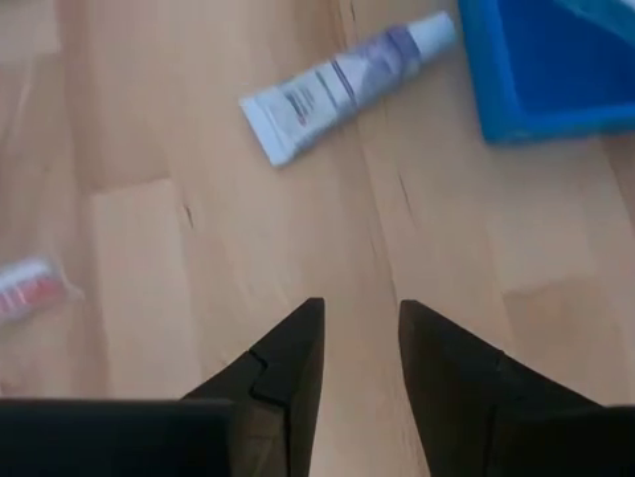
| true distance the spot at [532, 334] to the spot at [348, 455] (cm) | 9.6 |
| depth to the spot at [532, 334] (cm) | 18.6 |
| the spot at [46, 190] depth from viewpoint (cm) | 21.0 |
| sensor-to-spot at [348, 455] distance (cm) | 18.3 |
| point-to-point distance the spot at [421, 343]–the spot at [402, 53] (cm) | 14.6 |
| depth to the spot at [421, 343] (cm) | 8.5 |
